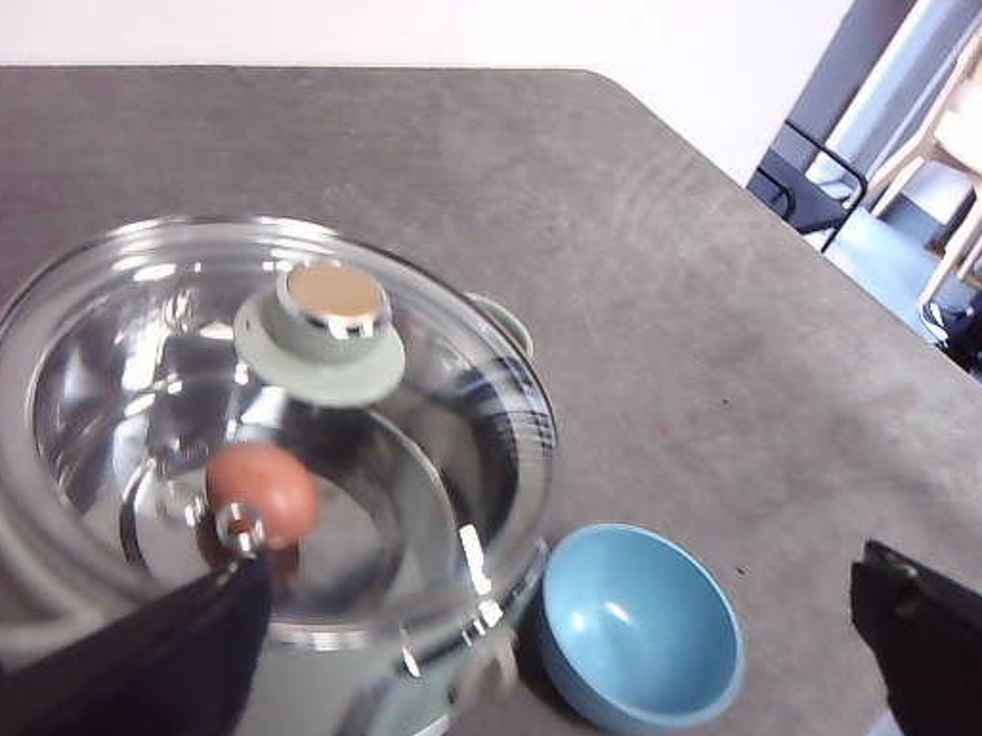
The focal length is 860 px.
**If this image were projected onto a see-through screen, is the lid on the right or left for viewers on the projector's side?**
Left

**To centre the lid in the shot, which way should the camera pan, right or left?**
Left

